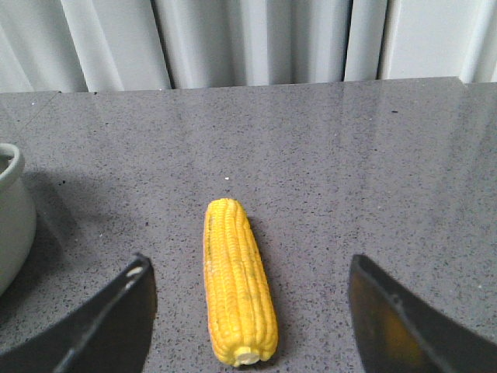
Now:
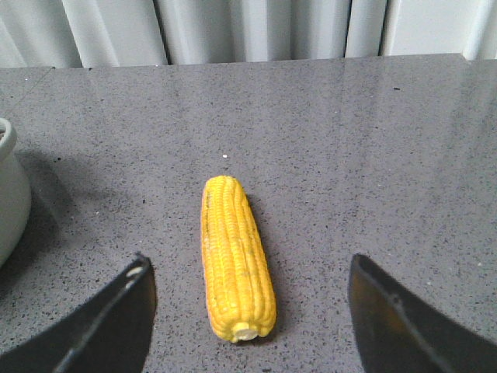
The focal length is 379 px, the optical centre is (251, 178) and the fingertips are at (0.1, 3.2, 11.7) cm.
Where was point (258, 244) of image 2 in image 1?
[259, 267]
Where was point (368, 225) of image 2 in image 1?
[368, 247]
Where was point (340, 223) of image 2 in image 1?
[341, 245]
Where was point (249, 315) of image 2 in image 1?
[251, 339]
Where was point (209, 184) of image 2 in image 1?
[211, 207]
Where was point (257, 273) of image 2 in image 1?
[259, 297]
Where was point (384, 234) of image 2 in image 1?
[384, 256]
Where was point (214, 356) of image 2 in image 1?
out of view
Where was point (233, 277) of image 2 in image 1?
[234, 300]
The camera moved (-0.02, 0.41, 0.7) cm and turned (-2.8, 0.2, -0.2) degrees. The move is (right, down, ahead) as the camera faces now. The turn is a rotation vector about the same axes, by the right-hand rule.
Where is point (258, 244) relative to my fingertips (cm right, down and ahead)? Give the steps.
Same point in image 1: (259, 267)
Lens distortion: small
Without the rotation = (259, 267) rotated by (2.8, -0.2, 0.2) degrees = (257, 248)
Parallax in y = 248 - 244 = 4 px, too small to triangulate
Depth: about 30.8 cm
Right of the camera = (x - centre x) * depth / focal length = (258 - 251) * 30.8 / 379 = 0.6 cm
Down from the camera = (y - centre y) * depth / focal length = (244 - 178) * 30.8 / 379 = 5.4 cm
Offset = (right, down, depth) - fingertips = (0.6, 5.4, 30.8) - (0.1, 3.2, 11.7) = (0.5, 2.2, 19.1) cm
Would closing now pinch that exact spot? no
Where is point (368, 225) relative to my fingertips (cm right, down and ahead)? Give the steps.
Same point in image 1: (368, 247)
Lens distortion: small
Without the rotation = (368, 247) rotated by (2.8, -0.2, 0.2) degrees = (365, 228)
Parallax in x = 365 - 368 = -3 px, too small to triangulate
Depth: about 36.3 cm
Right of the camera = (x - centre x) * depth / focal length = (368 - 251) * 36.3 / 379 = 11.2 cm
Down from the camera = (y - centre y) * depth / focal length = (225 - 178) * 36.3 / 379 = 4.5 cm
Offset = (right, down, depth) - fingertips = (11.2, 4.5, 36.3) - (0.1, 3.2, 11.7) = (11.1, 1.3, 24.6) cm
Would closing now pinch that exact spot? no
